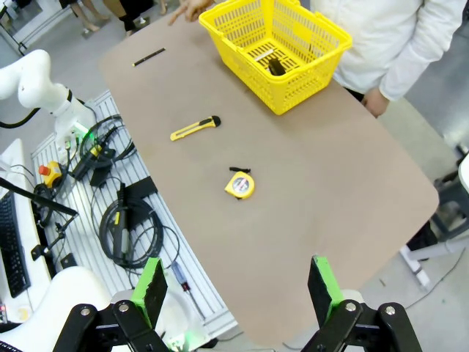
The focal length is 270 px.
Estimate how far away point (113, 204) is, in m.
0.816
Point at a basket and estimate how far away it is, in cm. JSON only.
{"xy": [253, 32], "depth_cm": 75.5}
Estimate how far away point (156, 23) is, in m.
0.951
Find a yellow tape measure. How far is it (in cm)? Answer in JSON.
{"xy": [239, 186], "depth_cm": 61.7}
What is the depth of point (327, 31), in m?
0.573
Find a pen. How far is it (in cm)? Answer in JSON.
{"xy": [142, 60], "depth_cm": 86.1}
